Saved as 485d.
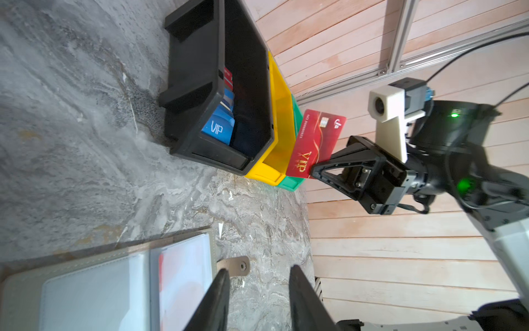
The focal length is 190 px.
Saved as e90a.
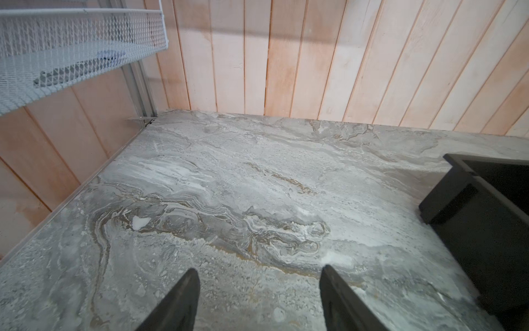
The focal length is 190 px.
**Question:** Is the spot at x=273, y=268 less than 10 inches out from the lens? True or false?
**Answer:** true

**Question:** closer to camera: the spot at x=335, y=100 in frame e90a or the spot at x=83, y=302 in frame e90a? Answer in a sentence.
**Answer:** Pretty sure it's the spot at x=83, y=302 in frame e90a.

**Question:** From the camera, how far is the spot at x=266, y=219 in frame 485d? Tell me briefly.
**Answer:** 15.0 inches or so.

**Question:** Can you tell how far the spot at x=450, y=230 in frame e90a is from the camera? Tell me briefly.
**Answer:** Depth: 8.4 inches.

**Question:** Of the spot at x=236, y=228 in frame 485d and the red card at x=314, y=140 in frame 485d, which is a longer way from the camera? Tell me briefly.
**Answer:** Farther: the spot at x=236, y=228 in frame 485d

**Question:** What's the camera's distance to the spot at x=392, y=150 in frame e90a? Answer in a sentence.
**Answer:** It's roughly 14.5 inches from the lens.

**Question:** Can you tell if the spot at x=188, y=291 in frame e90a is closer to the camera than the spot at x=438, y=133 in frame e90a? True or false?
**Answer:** true

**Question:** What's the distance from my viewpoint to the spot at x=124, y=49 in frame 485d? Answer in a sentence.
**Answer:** I'd say 6.6 inches.

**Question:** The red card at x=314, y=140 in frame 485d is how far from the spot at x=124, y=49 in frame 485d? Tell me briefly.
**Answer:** ~8.4 inches

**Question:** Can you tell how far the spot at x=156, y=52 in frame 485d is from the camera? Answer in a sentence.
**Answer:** Its depth is about 7.8 inches.

